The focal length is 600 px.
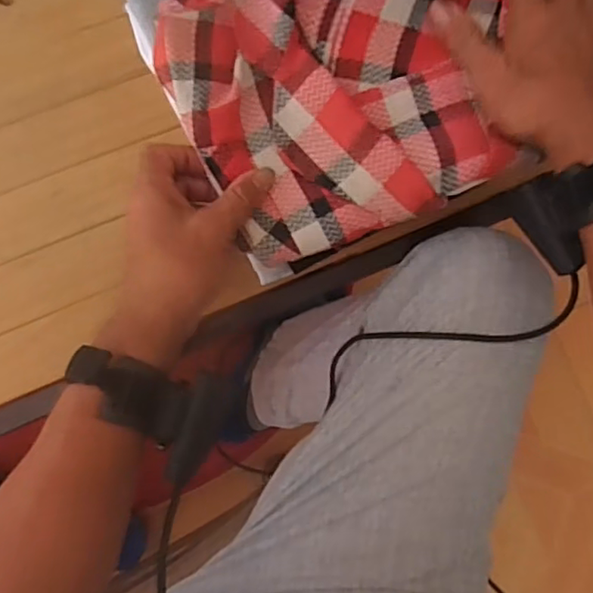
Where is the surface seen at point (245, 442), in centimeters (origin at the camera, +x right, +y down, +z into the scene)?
(-6.7, 19.4, 78.4)

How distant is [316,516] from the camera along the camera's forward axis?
0.448m

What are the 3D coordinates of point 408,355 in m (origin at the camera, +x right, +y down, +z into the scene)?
(0.084, 0.045, 0.451)

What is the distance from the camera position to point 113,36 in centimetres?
48.1

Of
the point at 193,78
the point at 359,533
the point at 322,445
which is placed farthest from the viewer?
the point at 322,445

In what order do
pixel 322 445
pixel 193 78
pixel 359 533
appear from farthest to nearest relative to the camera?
pixel 322 445, pixel 359 533, pixel 193 78

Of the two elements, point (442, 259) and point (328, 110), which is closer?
point (328, 110)

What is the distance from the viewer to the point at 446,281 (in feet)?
1.478

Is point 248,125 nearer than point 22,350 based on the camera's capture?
Yes

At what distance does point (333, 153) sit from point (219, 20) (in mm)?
113

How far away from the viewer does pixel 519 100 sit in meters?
0.389

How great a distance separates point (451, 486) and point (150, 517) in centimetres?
50.6

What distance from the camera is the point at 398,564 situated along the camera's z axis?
1.384 feet

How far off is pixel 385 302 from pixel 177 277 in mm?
197

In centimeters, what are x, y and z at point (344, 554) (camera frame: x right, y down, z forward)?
(3.5, 18.8, 43.0)

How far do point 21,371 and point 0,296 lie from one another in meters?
0.061

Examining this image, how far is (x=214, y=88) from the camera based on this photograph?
395 mm

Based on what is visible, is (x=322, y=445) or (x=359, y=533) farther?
(x=322, y=445)

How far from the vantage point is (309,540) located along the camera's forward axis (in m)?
0.443

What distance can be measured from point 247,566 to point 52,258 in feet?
0.932

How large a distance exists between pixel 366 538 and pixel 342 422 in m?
0.087

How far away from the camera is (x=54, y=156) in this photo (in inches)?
18.58

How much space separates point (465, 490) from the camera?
432 millimetres
